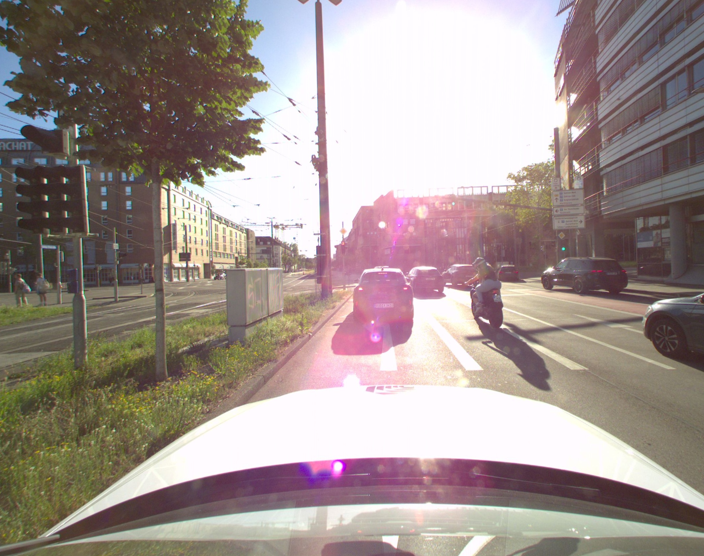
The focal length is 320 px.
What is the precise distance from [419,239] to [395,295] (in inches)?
2759

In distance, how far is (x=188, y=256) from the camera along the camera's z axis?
7079 cm

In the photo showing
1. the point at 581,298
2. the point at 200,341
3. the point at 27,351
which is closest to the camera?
the point at 200,341

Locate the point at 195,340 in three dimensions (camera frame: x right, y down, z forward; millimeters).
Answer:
(-3365, 1323, 7495)

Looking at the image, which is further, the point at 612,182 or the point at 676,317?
the point at 612,182

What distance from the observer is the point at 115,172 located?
4527 mm

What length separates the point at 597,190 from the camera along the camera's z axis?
23.4 meters

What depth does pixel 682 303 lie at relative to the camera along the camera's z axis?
4418 millimetres

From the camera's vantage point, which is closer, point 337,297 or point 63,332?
point 63,332

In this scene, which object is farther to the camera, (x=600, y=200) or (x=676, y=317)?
(x=600, y=200)

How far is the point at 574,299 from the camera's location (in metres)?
12.2

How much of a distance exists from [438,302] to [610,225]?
21.0 meters

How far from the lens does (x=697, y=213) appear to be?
14138mm

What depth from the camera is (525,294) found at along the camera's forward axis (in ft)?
48.6

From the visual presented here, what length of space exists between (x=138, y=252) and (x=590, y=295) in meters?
74.5

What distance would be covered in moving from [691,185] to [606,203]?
659cm

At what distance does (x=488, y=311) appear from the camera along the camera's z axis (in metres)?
7.55

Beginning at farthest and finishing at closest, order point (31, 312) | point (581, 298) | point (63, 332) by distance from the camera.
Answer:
point (31, 312), point (581, 298), point (63, 332)

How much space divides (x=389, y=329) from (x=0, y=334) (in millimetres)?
11902

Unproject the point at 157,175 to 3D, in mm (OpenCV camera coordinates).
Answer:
(-2528, -1346, 4485)

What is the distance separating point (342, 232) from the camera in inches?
849

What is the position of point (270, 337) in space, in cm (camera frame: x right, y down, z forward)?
(-161, 118, 678)

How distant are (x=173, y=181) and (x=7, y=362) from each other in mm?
6108
